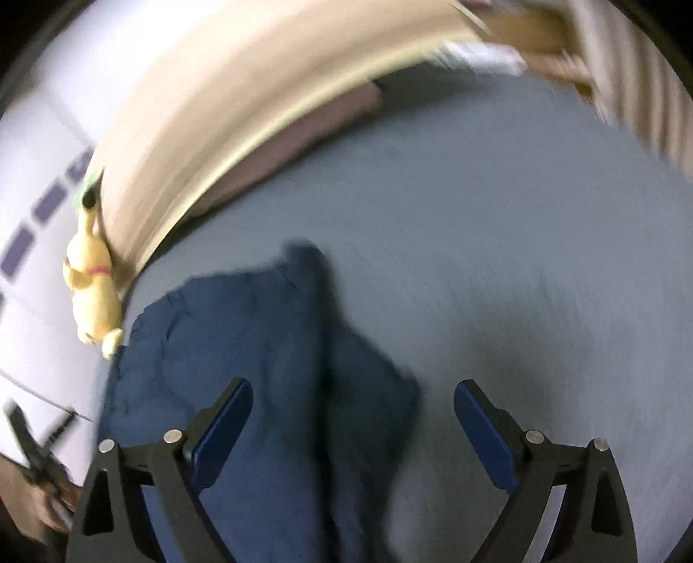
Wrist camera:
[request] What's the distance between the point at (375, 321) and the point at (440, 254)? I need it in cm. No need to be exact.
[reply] Roughly 9 centimeters
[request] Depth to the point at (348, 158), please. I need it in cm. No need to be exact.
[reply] Roughly 38 centimeters
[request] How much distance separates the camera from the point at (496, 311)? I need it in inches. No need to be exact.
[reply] Roughly 7 inches
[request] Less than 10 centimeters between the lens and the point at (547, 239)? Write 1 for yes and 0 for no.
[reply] 0
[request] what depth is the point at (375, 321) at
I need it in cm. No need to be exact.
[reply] Roughly 23 centimeters
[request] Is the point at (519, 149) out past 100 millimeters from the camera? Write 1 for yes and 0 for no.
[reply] 1
